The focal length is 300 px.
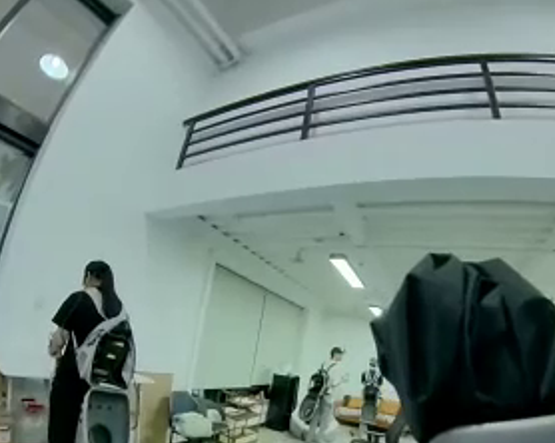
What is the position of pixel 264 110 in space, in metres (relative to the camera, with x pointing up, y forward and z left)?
(1.124, 3.097, 0.130)

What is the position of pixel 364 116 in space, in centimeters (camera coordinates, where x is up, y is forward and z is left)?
(89.3, 251.6, -71.0)

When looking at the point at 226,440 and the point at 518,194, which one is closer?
the point at 518,194

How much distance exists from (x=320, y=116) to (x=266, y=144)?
56.3cm

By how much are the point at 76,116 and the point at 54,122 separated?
21.1 cm

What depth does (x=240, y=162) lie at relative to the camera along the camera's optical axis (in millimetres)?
2712

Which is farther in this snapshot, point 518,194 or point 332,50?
point 332,50

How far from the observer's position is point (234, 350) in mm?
4369

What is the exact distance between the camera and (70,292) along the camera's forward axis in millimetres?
2338

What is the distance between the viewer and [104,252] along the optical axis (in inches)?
105.85

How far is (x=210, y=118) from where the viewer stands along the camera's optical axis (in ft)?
11.705

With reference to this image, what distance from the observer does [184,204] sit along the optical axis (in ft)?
9.443

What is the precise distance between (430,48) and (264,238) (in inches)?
110.61

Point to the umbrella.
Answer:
(478, 344)

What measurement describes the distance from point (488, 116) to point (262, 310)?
429.4cm

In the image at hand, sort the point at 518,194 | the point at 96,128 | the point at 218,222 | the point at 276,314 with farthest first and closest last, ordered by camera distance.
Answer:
the point at 276,314 > the point at 218,222 > the point at 96,128 > the point at 518,194

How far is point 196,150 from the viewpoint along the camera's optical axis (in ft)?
11.370

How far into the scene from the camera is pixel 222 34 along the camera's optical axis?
12.111ft
